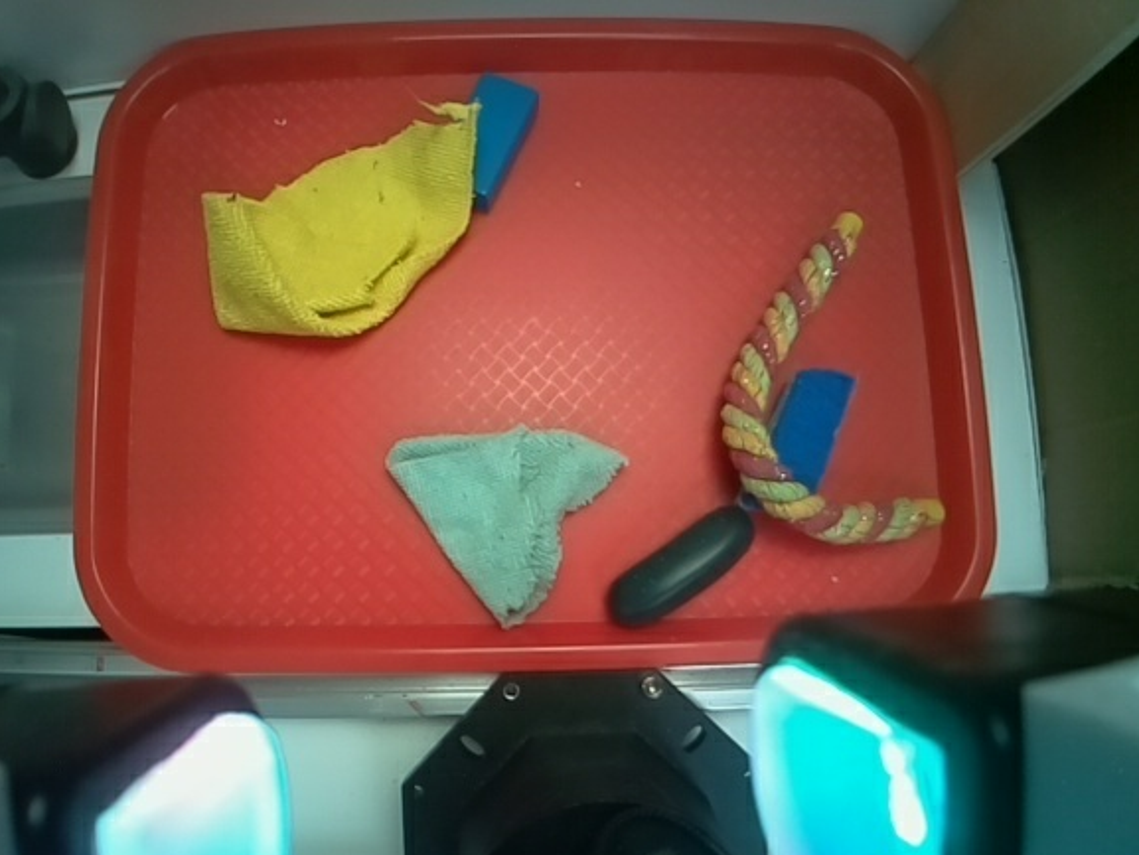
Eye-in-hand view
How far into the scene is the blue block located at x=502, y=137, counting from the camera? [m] 0.291 metres
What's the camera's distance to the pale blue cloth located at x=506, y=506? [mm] 275 millimetres
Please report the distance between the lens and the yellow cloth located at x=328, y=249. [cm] 28.8 centimetres
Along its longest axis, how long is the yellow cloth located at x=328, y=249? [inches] 4.9 inches
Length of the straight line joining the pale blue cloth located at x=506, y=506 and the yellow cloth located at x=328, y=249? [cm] 14.0 centimetres
